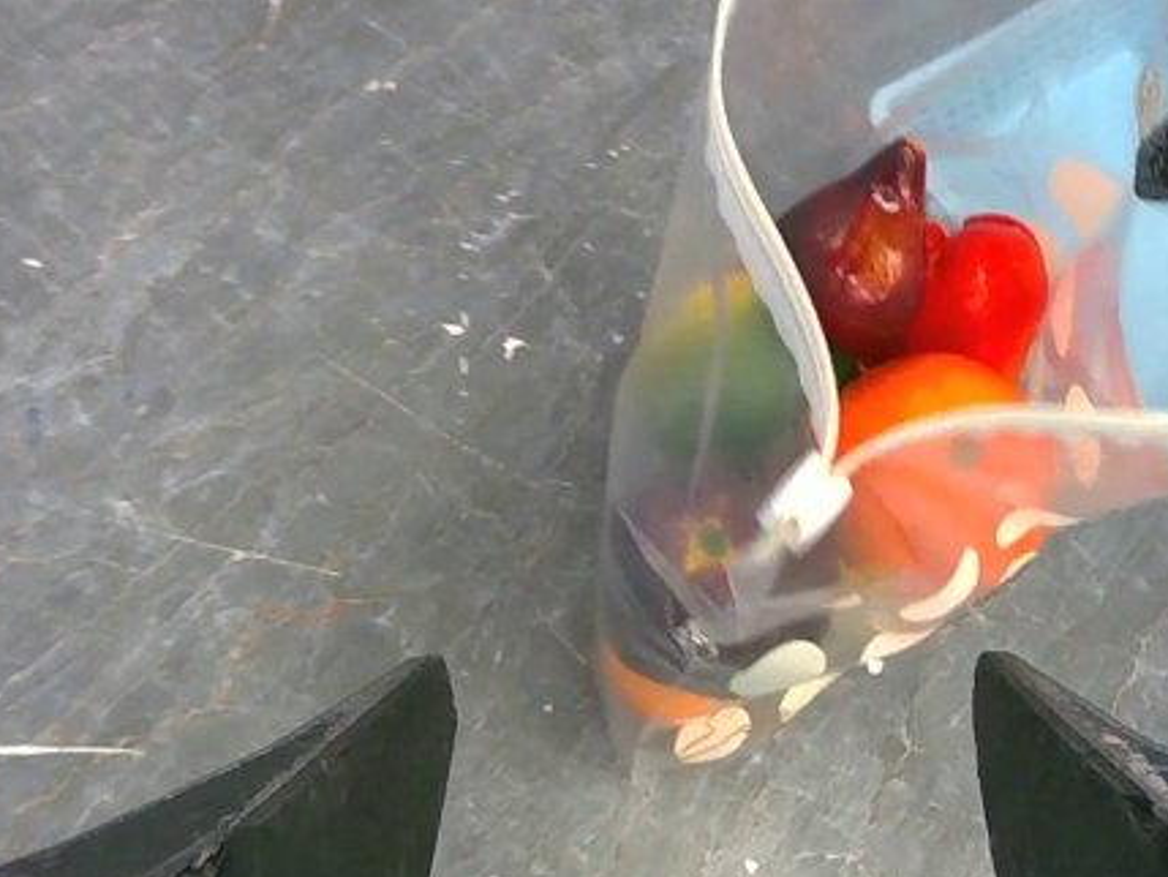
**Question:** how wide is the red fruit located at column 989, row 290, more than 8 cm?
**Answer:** no

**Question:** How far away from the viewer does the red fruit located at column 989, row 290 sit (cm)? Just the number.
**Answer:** 31.2

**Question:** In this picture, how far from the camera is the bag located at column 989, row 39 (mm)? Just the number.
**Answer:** 273

